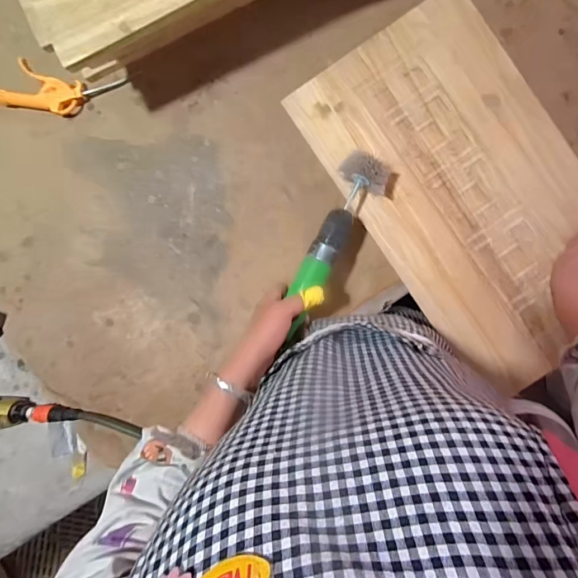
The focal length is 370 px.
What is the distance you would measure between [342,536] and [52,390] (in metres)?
0.594

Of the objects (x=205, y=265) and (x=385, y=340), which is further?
(x=205, y=265)

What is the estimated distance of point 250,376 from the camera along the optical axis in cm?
44.3

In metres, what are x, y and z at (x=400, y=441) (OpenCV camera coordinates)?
(0.069, 0.090, 0.228)

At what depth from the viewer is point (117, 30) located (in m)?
0.436

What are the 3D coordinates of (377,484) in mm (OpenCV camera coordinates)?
(51, 107, 215)

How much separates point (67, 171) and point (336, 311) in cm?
47.9

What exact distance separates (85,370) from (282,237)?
372 millimetres

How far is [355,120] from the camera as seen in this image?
53.7 cm

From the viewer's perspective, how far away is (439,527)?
0.623 feet

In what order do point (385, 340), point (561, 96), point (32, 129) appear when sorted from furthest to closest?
point (32, 129)
point (561, 96)
point (385, 340)

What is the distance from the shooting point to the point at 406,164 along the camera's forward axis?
0.536 meters

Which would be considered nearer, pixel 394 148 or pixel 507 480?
pixel 507 480

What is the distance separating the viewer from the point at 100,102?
603mm

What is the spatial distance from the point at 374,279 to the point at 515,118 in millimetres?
327

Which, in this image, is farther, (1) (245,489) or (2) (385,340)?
(2) (385,340)

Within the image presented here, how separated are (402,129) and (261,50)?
257 millimetres

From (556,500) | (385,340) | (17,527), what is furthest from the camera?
(17,527)

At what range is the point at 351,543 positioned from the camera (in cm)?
19.9

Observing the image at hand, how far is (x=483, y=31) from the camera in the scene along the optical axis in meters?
0.491

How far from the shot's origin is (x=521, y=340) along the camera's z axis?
21.53 inches

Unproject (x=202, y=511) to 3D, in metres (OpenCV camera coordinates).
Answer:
(-0.047, 0.124, 0.234)

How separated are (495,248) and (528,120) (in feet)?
0.655
